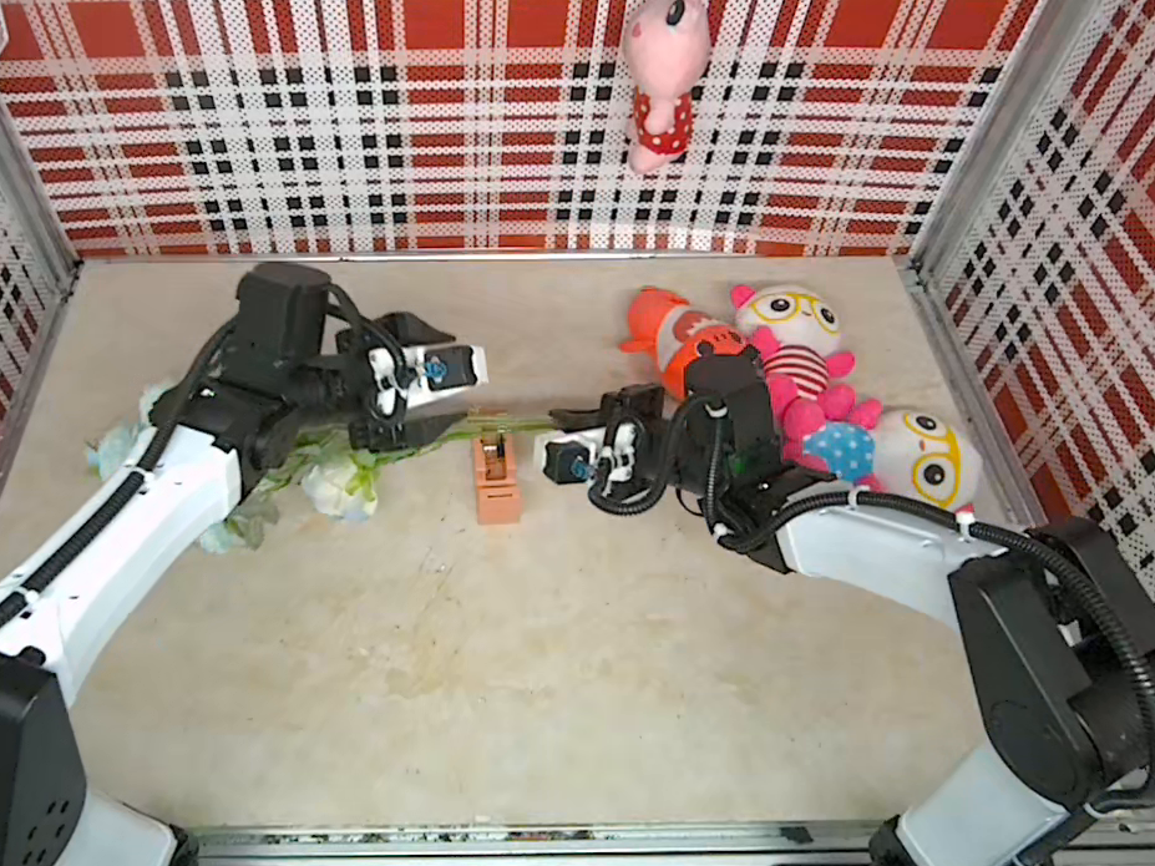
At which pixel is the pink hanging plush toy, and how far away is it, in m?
(665, 35), 0.914 m
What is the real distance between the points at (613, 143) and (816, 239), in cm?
33.2
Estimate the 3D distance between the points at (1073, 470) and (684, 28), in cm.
64.3
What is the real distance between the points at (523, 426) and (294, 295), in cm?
31.7
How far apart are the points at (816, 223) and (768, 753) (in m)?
0.700
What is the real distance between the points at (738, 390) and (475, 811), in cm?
43.9
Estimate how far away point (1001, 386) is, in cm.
113.2
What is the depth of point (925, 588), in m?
0.548
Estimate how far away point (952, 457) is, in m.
0.947
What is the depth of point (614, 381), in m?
1.108
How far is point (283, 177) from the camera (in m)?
1.190
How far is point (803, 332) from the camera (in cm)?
106.9
